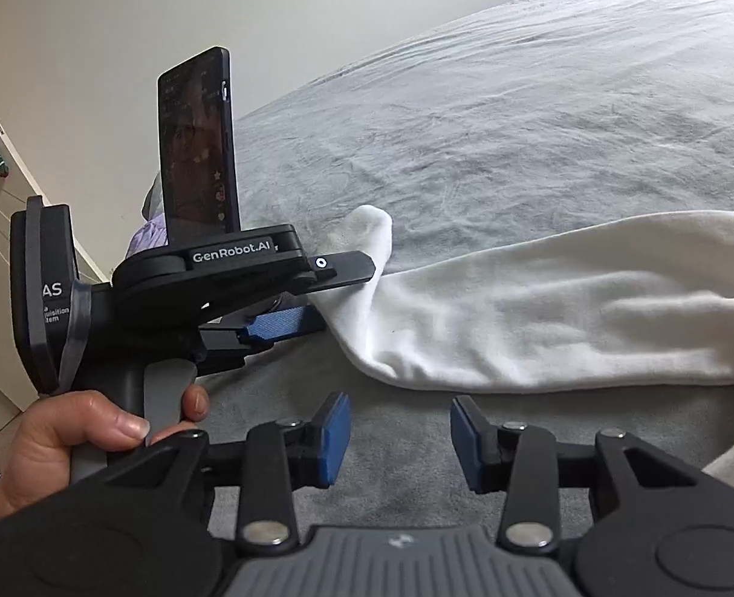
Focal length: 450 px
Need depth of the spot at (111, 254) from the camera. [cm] 140.6 centimeters.
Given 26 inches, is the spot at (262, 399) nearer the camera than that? Yes.
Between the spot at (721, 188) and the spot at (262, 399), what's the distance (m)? 0.327 meters.
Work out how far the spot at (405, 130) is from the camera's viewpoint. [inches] 19.5 inches.
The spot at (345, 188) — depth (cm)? 43.3 centimeters.
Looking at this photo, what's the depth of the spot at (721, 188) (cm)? 22.2 centimeters.
